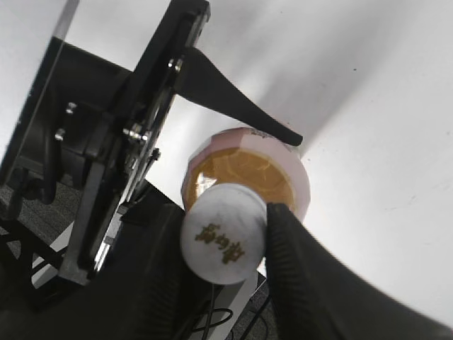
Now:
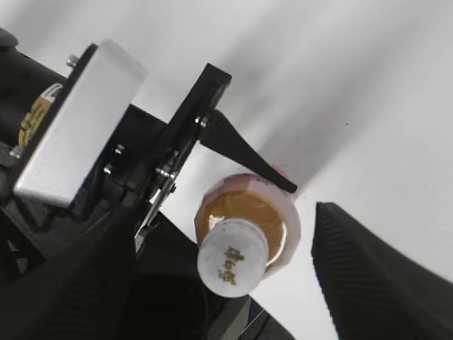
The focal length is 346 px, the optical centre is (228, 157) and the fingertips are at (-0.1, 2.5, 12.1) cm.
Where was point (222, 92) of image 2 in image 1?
[200, 26]
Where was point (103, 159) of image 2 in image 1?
[54, 123]
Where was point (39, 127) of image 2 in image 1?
out of view
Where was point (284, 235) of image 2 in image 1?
[291, 198]
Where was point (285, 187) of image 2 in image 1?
[287, 139]
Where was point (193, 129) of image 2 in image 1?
[166, 76]
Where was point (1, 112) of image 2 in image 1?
out of view
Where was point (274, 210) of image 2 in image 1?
[277, 169]
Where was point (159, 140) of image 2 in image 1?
[125, 93]
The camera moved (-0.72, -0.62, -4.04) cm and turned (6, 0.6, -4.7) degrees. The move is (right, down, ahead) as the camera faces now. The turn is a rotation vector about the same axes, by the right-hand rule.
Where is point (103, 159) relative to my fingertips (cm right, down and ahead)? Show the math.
In image 1: (54, 123)
Lens distortion: small
Corrected for the turn = (54, 123) rotated by (-6, -0.6, 4.7) degrees = (53, 145)
Parallax in x = 53 - 103 = -50 px
Pixels from centre = 53 - 228 = -175 px
Depth = (focal length * move right - pixels from centre * move ahead) / parallax = (346 * (-0.72) - (-175) * (-4.04)) / (-50) = (-249.12 - 707) / (-50) = -956.12 / (-50) = 19.1 cm
Right of the camera = (x - centre x) * depth / focal length = (103 - 228) * 19.1 / 346 = -6.9 cm
Down from the camera = (y - centre y) * depth / focal length = (159 - 157) * 19.1 / 346 = 0.1 cm
Offset = (right, down, depth) - fingertips = (-6.9, 0.1, 19.1) - (-0.1, 2.5, 12.1) = (-6.8, -2.4, 7.0) cm
Between the fingers? no
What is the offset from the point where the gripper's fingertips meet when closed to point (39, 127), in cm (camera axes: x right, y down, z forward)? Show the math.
In image 1: out of view, so can't triangulate
Depth by eye ~ 13.7 cm
Right of the camera = (x - centre x) * depth / focal length = (39 - 228) * 13.7 / 346 = -7.5 cm
Down from the camera = (y - centre y) * depth / focal length = (127 - 157) * 13.7 / 346 = -1.2 cm
Offset = (right, down, depth) - fingertips = (-7.5, -1.2, 13.7) - (-0.1, 2.5, 12.1) = (-7.4, -3.7, 1.6) cm
Between the fingers? no
